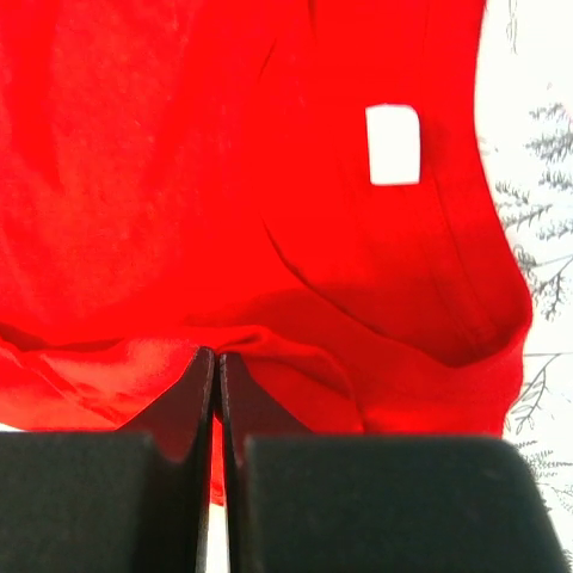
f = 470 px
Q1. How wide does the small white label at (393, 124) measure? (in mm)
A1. 17 millimetres.

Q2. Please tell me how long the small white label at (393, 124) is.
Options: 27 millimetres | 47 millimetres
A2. 27 millimetres

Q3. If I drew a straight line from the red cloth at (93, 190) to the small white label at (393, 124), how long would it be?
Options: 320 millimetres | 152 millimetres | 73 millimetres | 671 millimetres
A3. 152 millimetres

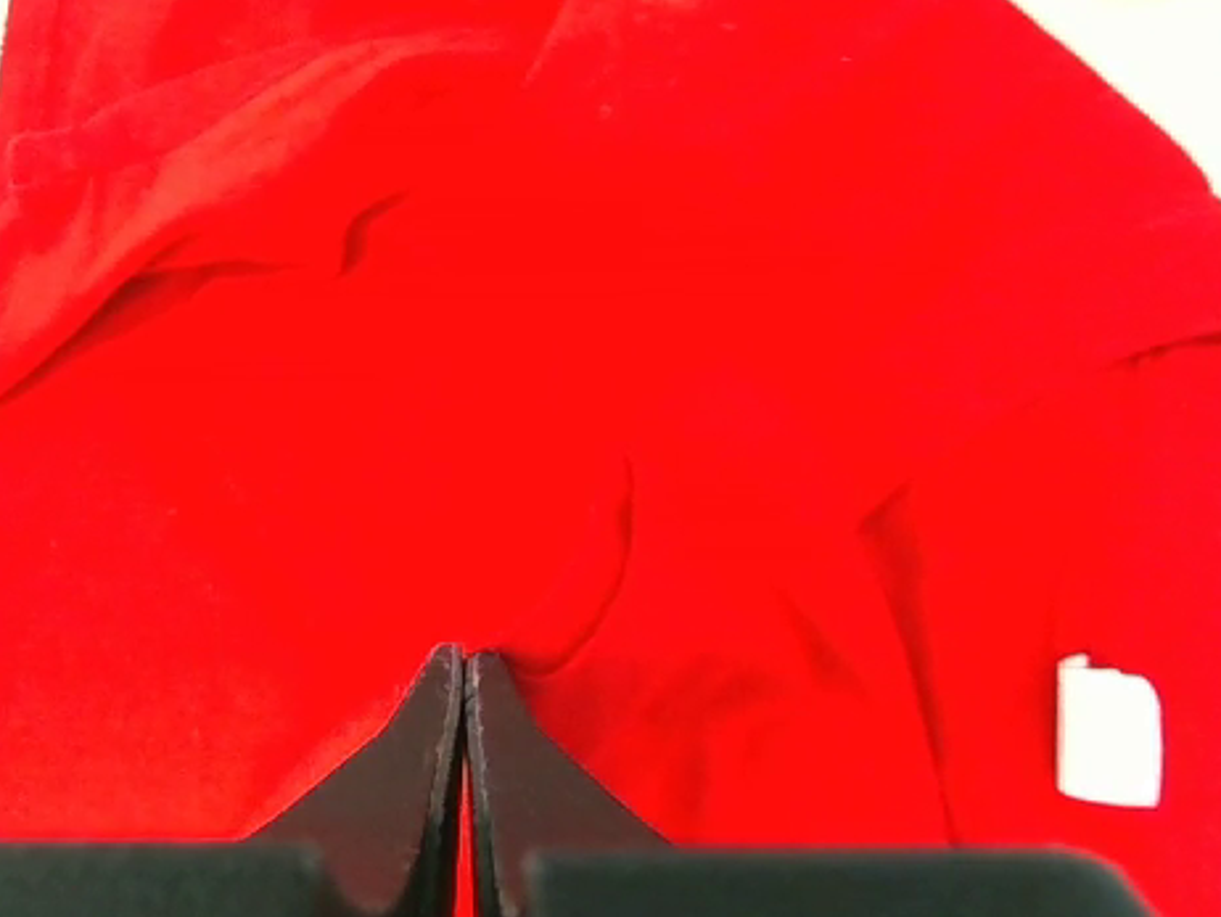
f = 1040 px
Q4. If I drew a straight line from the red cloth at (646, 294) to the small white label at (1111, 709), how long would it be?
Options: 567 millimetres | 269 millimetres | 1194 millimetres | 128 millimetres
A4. 128 millimetres

